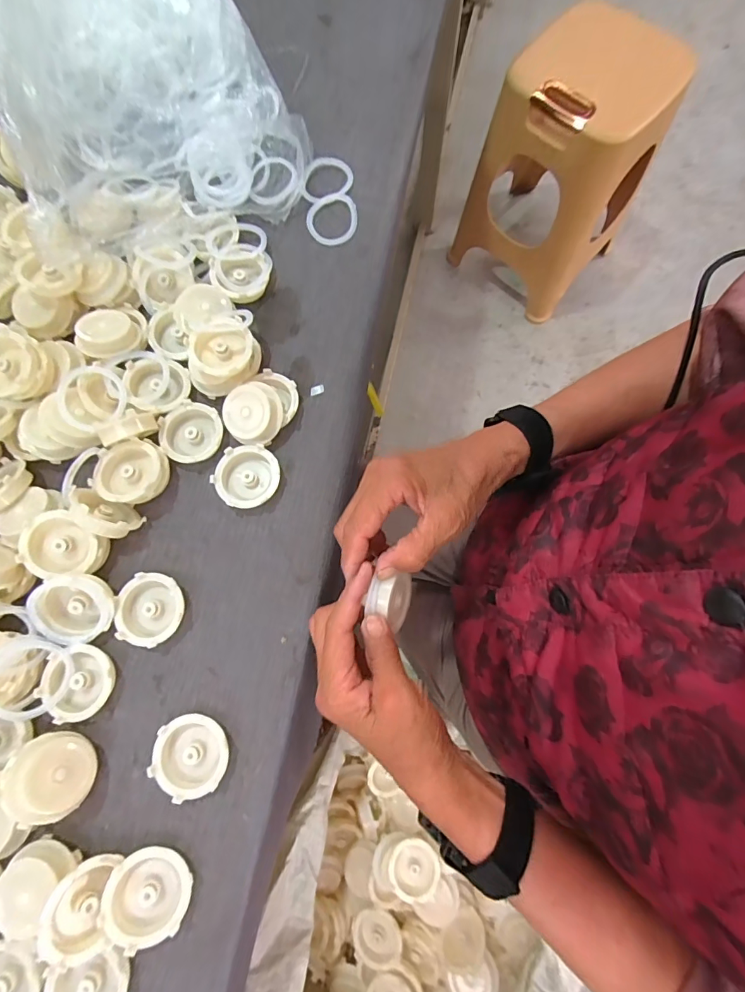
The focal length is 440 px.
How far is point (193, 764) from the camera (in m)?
0.337
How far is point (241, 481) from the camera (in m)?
0.397
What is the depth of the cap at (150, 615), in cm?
37.6
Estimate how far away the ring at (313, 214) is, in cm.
47.8
